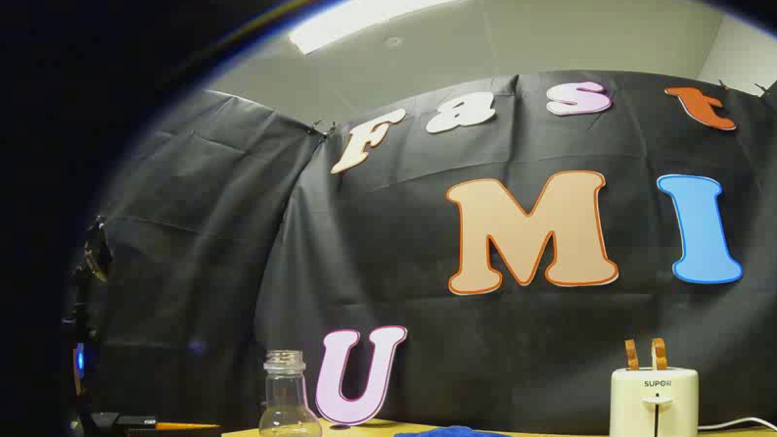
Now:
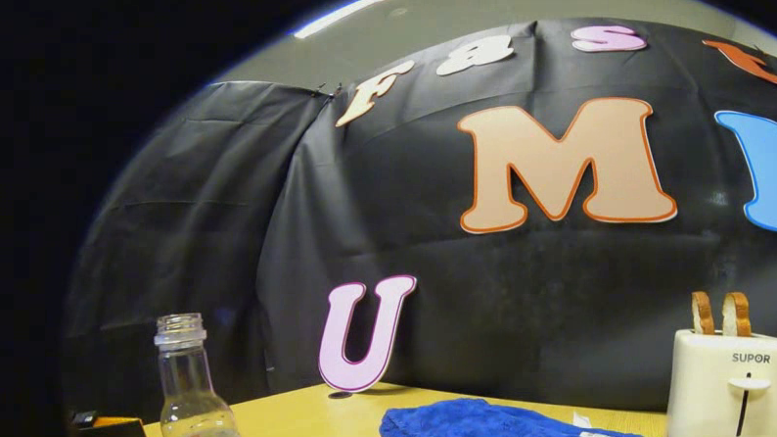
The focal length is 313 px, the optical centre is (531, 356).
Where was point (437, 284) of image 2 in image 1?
[425, 335]
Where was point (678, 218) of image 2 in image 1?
[619, 279]
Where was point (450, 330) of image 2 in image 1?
[437, 372]
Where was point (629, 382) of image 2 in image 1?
[583, 412]
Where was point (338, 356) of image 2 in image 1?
[335, 394]
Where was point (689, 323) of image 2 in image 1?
[625, 364]
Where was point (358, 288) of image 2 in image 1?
[353, 335]
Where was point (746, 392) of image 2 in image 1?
[656, 406]
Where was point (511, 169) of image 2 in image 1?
[489, 239]
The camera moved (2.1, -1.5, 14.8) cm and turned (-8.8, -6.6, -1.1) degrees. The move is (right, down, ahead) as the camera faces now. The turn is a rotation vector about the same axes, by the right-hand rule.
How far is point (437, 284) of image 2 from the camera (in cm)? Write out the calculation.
In image 1: (425, 335)
Lens distortion: too large to triangulate
Depth by eye ≈ 62.8 cm
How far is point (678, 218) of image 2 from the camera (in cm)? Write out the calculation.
In image 1: (619, 279)
Lens distortion: too large to triangulate
Depth by eye ≈ 44.5 cm
